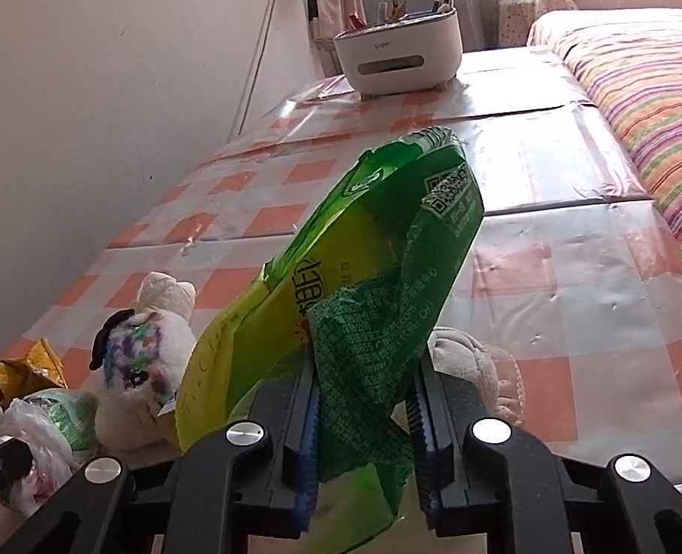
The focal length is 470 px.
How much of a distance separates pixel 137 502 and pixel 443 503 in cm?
5.1

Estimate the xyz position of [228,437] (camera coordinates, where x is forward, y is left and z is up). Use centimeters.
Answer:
(7.9, 2.0, -2.9)

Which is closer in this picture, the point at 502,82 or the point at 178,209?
the point at 178,209

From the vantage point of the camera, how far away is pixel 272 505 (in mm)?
68

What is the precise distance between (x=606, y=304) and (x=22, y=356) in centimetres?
49.0

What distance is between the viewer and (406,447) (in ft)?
0.322

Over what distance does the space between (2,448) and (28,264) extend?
0.522 metres

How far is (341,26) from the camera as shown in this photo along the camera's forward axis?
150.5 cm

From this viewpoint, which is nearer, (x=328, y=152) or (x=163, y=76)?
(x=328, y=152)

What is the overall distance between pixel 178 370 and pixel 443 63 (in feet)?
2.025

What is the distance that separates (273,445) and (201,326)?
0.279 metres

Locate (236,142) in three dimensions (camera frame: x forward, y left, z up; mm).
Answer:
(736, 175, 220)

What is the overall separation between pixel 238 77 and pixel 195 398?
1.123m

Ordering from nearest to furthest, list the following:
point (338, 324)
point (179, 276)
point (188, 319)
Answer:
point (338, 324)
point (188, 319)
point (179, 276)

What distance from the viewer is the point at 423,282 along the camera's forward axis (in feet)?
0.337

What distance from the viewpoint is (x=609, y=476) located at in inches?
2.54

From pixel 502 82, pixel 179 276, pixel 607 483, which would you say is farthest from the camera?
pixel 502 82

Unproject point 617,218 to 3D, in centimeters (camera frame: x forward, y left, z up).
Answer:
(30.5, -20.8, 4.1)

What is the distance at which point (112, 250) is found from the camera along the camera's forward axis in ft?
1.706

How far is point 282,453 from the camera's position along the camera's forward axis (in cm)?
7.8

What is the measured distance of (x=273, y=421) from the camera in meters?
0.086

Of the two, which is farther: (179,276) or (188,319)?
(179,276)

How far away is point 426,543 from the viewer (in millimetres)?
170
